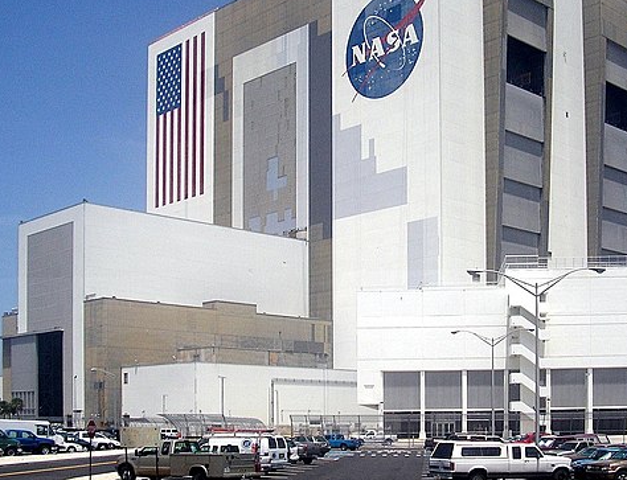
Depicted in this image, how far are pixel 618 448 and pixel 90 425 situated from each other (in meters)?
20.9

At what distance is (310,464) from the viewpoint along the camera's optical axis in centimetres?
6883

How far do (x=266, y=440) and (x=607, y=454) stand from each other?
71.2ft

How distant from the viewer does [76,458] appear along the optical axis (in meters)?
76.1

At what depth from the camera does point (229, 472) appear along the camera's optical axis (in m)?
45.3

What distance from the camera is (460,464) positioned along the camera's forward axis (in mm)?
44720

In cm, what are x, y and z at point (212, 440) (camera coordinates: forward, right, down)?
(5900, -520, 1036)

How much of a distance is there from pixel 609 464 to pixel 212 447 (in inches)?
795

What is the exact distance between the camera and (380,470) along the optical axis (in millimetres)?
61455

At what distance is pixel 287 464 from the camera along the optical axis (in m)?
67.4

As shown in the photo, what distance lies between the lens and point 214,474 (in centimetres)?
4523

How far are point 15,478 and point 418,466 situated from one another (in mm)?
23363

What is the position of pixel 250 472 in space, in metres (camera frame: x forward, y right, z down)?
(46.64, -2.55, 9.48)

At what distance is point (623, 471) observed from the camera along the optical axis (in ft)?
143

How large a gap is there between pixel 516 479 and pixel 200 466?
506 inches

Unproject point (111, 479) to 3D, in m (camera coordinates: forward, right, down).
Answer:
(51.28, -8.99, 10.68)

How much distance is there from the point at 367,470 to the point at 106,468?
46.1 ft

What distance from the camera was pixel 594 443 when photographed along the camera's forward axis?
237 ft
